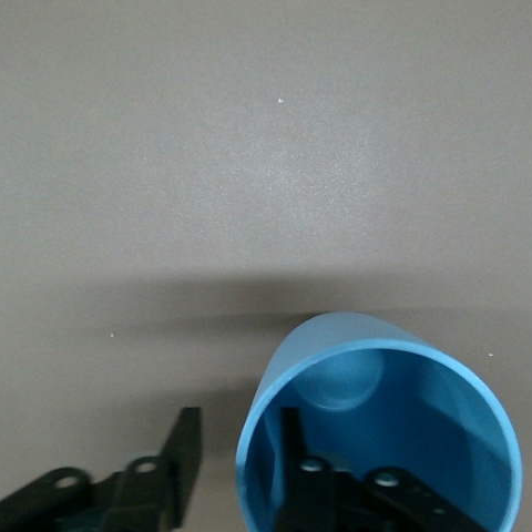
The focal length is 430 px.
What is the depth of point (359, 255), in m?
0.21
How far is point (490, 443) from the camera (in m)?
0.14
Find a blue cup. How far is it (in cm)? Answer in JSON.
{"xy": [381, 399], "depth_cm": 21.6}
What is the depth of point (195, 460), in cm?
15.2
